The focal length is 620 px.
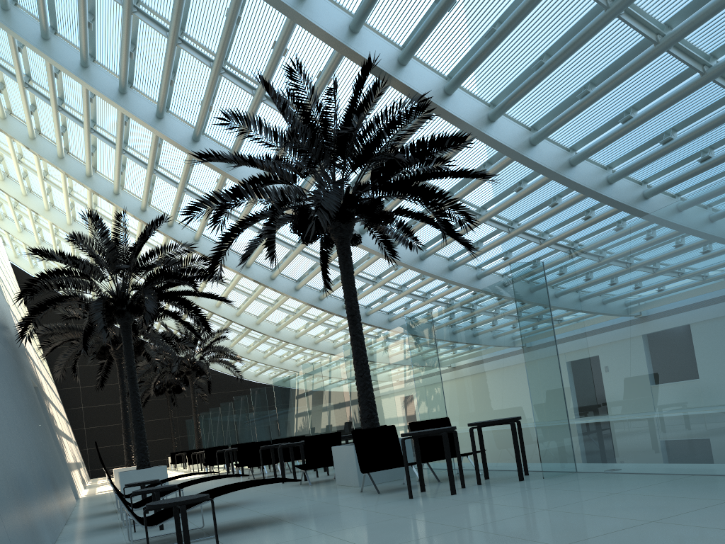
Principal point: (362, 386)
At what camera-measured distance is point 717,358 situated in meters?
5.72

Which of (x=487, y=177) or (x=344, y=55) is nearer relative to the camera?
(x=487, y=177)

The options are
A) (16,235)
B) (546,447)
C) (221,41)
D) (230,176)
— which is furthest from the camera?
(16,235)

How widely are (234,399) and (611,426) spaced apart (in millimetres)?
17832

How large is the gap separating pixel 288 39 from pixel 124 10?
3628 mm

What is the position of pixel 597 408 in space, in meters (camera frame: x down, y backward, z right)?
(0.25, -7.15, 2.72)

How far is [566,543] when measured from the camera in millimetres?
4014

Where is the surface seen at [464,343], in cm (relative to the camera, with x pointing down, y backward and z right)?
(-67, -953, 157)

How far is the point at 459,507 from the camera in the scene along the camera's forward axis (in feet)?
20.1

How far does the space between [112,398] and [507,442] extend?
108 ft

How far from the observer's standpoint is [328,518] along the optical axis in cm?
662

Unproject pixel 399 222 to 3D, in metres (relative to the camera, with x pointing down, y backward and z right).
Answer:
(-3.18, -11.93, 0.72)

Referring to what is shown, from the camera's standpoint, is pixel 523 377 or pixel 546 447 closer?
pixel 546 447

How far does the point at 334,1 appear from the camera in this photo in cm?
1032

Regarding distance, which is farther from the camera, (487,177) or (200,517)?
(487,177)

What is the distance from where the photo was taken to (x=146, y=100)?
588 inches

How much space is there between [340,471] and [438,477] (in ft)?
5.65

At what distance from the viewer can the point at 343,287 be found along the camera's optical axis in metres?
10.5

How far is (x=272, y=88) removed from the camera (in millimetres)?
9356

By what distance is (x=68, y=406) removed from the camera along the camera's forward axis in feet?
118

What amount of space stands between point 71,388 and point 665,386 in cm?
3609

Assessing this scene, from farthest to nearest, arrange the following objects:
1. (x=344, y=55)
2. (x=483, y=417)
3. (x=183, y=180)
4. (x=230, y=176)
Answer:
1. (x=183, y=180)
2. (x=230, y=176)
3. (x=344, y=55)
4. (x=483, y=417)

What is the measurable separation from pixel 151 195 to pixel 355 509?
16.7 m
